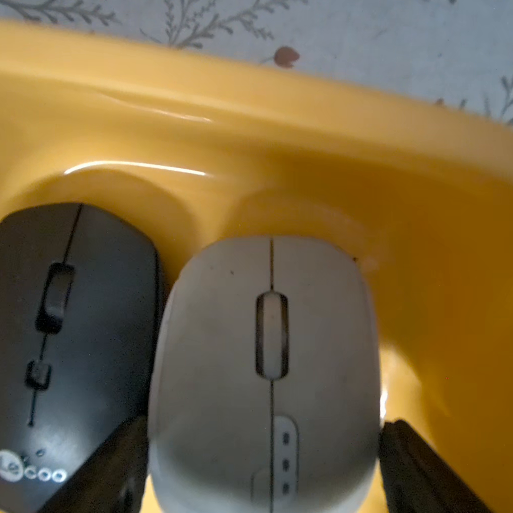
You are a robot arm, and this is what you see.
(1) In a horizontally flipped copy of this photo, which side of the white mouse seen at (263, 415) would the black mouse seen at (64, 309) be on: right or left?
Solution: Right.
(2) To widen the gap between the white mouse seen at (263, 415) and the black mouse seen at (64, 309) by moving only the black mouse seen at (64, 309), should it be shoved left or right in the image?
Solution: Left.
